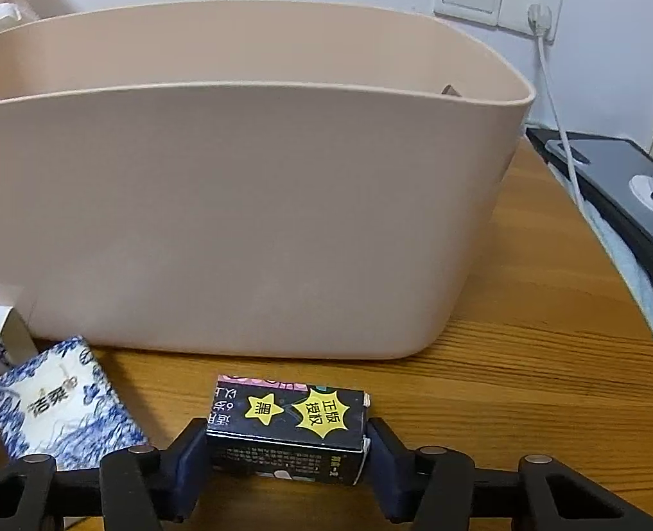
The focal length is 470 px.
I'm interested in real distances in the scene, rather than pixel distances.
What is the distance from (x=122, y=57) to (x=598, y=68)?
620mm

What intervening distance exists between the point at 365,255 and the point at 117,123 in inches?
3.24

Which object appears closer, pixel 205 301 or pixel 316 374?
pixel 205 301

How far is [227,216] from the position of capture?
13.6 centimetres

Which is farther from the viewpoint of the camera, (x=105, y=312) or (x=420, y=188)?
(x=105, y=312)

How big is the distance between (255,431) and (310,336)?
0.053m

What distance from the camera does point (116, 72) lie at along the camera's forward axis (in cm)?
28.9

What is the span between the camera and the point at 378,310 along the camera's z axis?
6.57 inches

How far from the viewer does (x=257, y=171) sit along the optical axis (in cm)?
12.6

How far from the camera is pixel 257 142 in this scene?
4.73 inches

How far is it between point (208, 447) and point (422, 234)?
0.090 metres

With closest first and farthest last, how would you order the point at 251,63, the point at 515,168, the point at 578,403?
the point at 578,403 → the point at 251,63 → the point at 515,168

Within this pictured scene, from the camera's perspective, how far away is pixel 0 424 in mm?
133

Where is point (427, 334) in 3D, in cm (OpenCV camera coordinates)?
(4.0, 2.7, 18.5)

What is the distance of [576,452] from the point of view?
169mm

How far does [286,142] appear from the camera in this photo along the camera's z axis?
12.1 centimetres

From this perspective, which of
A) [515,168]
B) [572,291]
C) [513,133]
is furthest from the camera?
[515,168]

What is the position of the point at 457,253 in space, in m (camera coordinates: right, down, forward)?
(0.044, -0.005, 0.158)

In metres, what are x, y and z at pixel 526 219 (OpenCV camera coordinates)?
(0.138, -0.034, 0.312)

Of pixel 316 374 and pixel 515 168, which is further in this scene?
pixel 515 168

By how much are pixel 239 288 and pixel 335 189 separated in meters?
0.048

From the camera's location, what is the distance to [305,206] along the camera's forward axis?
0.442 feet

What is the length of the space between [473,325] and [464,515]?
16.2 cm
